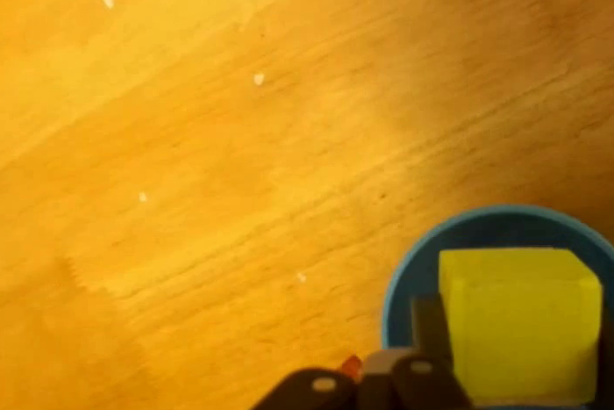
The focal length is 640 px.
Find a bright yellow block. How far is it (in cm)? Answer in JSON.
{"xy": [521, 293], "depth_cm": 14.4}
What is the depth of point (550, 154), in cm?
24.9
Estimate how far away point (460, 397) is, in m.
0.116
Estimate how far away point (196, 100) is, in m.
0.295
